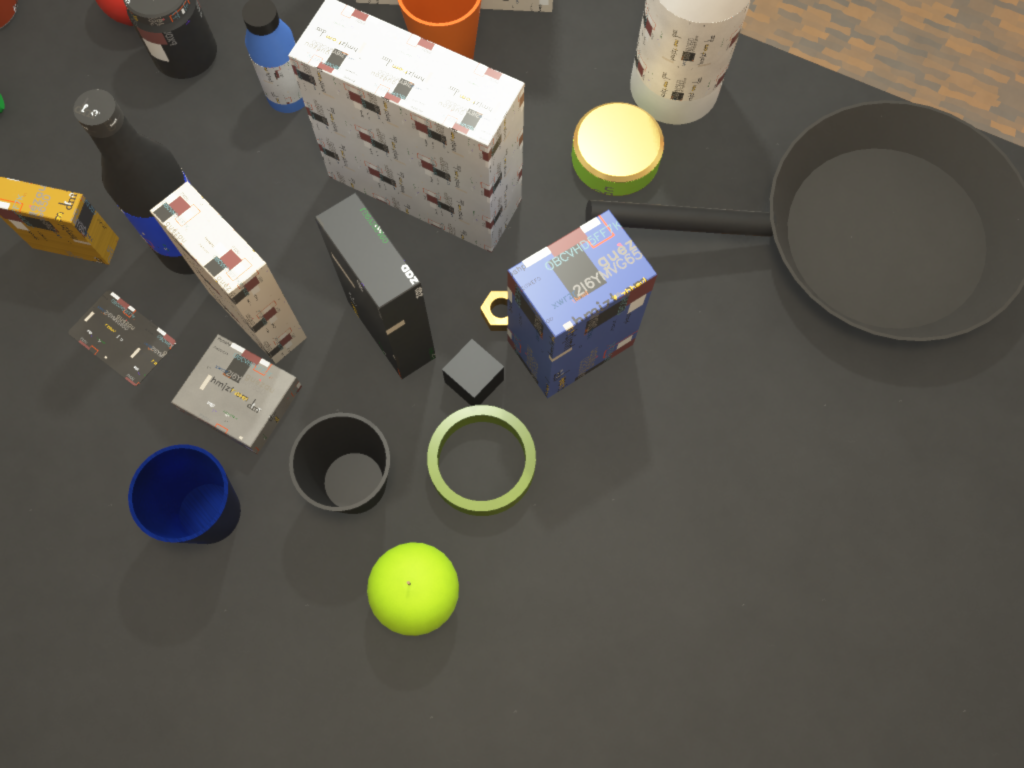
the bottle at pixel (272, 55) z-depth (centimetres):
91.3
sensor-to-block at pixel (473, 373) distance (centimetres):
87.8
distance from camera to the box at pixel (237, 394) (centimetres):
88.2
depth order the surface at (798, 653) vs the surface at (168, 70) - farther:
surface at (168, 70)
the surface at (414, 181) distance to camera (centimetres):
89.3
